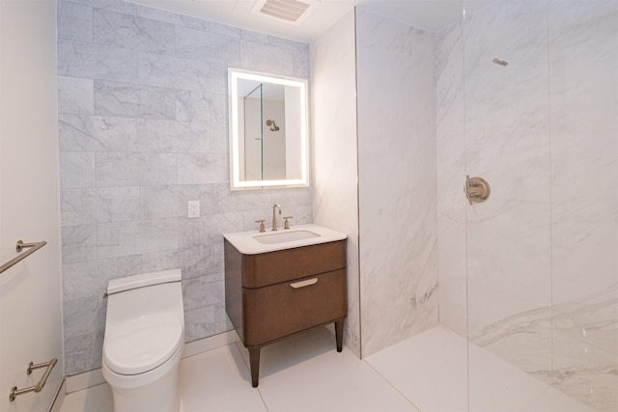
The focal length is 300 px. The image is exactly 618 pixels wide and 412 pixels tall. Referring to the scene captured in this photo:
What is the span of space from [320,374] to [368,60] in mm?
2048

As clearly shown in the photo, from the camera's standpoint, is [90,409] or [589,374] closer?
[589,374]

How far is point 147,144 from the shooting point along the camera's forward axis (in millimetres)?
1944

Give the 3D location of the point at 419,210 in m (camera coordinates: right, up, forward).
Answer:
(0.84, -0.04, 2.30)

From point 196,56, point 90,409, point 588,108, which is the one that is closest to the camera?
point 588,108

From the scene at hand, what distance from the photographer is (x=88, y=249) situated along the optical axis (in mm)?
1817

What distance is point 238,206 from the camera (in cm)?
225

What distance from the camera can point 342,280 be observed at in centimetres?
208

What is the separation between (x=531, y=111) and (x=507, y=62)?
0.30 metres

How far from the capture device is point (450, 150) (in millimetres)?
2301

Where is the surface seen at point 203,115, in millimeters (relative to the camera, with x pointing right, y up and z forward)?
(-729, 626, 2098)

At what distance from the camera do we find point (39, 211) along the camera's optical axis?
1.44 metres

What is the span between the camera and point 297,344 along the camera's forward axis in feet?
7.40

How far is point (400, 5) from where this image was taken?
6.33ft

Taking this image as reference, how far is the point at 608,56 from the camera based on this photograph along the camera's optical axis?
1.23m

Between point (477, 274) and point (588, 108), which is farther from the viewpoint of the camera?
point (477, 274)

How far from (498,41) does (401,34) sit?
2.29 ft

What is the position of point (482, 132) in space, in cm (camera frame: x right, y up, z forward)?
(104, 44, 183)

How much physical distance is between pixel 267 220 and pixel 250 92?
0.97 metres

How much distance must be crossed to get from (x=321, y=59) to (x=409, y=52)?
648 mm

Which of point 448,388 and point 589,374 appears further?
point 448,388

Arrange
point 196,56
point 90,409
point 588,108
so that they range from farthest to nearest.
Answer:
point 196,56, point 90,409, point 588,108

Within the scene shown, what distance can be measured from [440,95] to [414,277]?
141cm
